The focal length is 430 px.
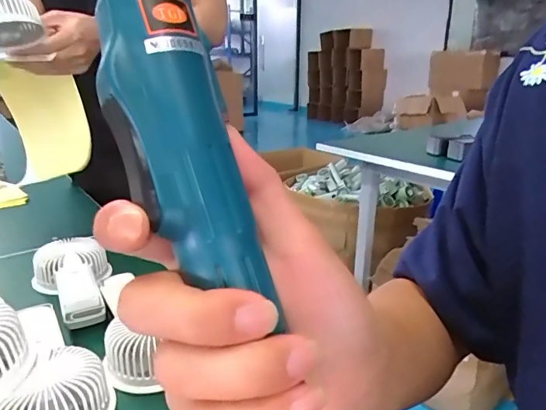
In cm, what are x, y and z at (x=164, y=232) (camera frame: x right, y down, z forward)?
(-3.9, 1.0, 15.5)

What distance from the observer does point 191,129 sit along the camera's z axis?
0.517ft

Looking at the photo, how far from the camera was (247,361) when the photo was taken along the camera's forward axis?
13.6cm

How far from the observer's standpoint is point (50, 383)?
316 mm

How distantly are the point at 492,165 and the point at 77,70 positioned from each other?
602 millimetres

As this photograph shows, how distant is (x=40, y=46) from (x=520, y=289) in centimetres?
62.4

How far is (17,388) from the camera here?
306 mm

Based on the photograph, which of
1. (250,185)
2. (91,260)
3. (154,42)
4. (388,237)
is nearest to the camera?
(154,42)

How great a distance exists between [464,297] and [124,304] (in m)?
0.275

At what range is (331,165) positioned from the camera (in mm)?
2097

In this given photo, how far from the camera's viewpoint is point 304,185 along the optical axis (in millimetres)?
2020

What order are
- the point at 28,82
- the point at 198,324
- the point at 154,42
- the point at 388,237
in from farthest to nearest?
the point at 388,237 → the point at 28,82 → the point at 154,42 → the point at 198,324

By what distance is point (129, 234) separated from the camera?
0.145 meters

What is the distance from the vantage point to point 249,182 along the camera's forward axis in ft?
0.579

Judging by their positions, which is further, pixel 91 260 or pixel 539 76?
pixel 91 260

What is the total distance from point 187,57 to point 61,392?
0.271m

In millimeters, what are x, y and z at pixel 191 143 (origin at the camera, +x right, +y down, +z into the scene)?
(-29, -22, 156)

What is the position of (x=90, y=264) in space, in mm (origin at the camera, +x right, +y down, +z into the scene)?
(-219, 71, 516)

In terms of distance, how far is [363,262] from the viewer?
143.8 cm

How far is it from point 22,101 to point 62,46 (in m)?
0.144

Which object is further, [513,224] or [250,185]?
[513,224]

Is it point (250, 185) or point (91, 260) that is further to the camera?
point (91, 260)
